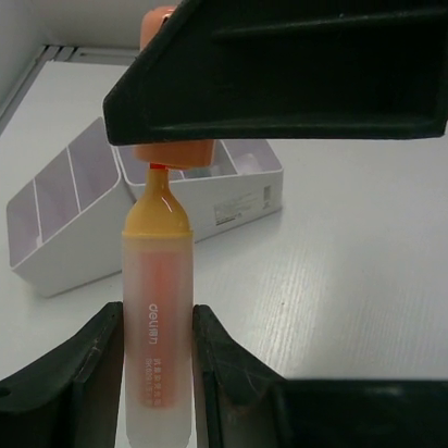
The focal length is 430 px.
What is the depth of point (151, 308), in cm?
14.1
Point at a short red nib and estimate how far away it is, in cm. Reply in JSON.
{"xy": [161, 166], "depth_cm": 13.3}
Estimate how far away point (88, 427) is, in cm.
8.5
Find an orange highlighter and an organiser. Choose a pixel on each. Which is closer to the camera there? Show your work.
Orange highlighter: at (157, 273), depth: about 13.8 cm
Organiser: at (74, 208), depth: about 40.2 cm
Compare the depths: 13.8 < 40.2
Closer to the camera: orange highlighter
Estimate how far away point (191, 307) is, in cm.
14.8
